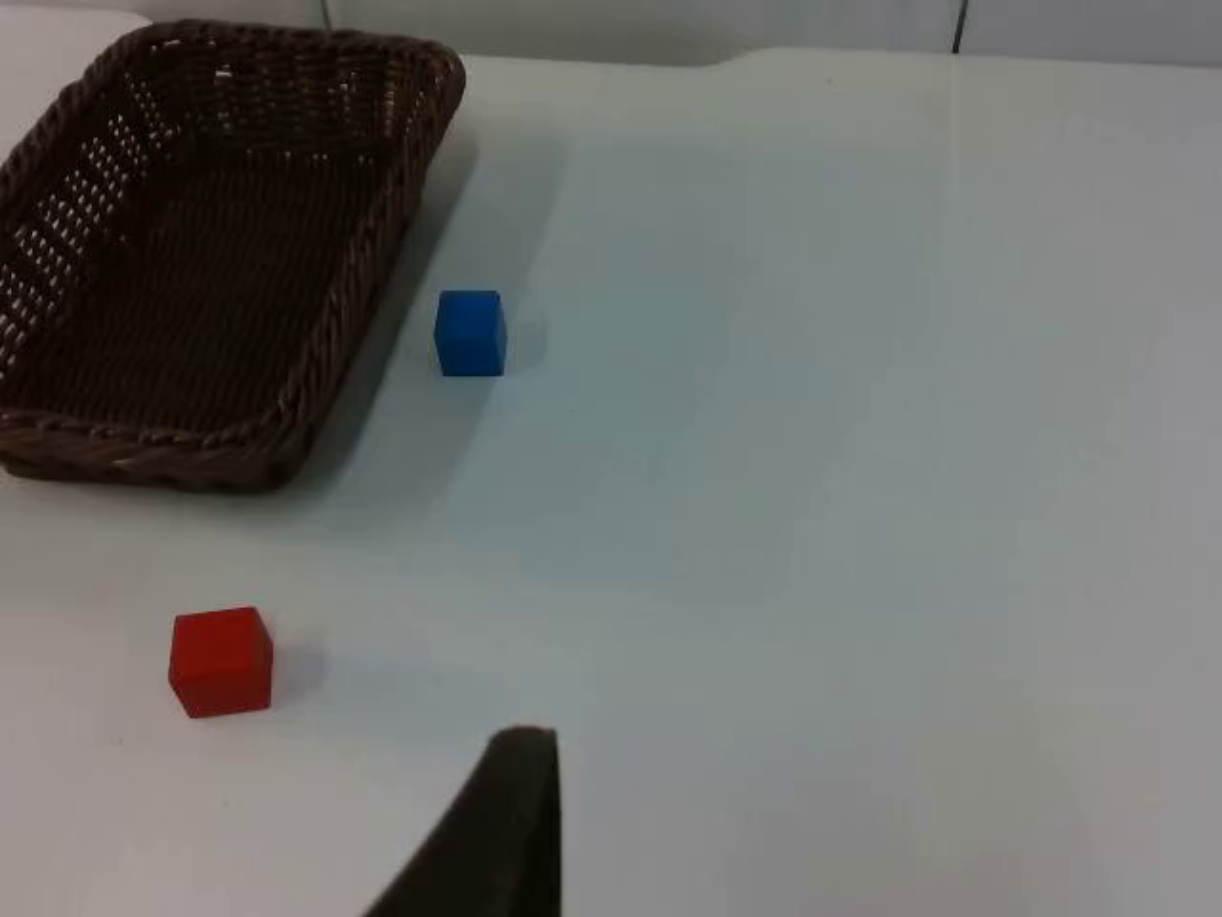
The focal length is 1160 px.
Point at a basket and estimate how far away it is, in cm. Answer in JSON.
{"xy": [373, 268], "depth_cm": 52.7}
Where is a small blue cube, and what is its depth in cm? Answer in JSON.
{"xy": [472, 333], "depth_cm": 52.7}
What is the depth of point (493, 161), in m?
0.657
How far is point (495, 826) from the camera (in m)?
0.092
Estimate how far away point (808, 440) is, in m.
0.516
